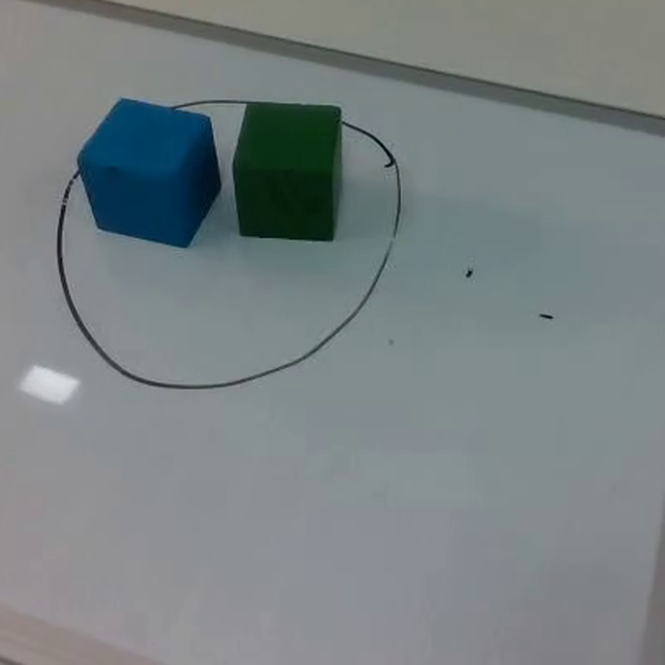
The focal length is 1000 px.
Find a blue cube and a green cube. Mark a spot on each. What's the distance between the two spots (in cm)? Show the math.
Blue cube: pixel (150, 174), depth ≈ 47.5 cm
Green cube: pixel (289, 171), depth ≈ 47.4 cm
Difference across the image ≈ 6.6 cm
Depth difference = 47.5 − 47.4 = 0.1 cm
Straight-line distance = √(difference across the image² + depth difference²) = √(6.6² + 0.1²) = 6.6 cm
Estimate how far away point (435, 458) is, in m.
0.43
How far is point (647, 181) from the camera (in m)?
0.55
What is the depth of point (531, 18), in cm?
66.1
